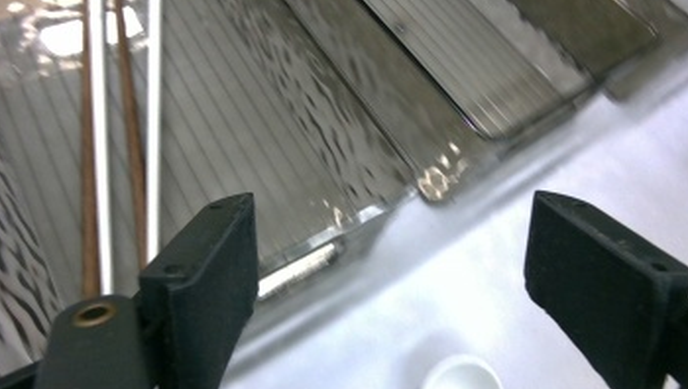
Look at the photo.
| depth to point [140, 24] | 10.9 in |
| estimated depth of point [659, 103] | 12.8 in |
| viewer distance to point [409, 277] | 9.1 in |
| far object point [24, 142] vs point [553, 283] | Point [24, 142] |
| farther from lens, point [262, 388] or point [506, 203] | Point [506, 203] |
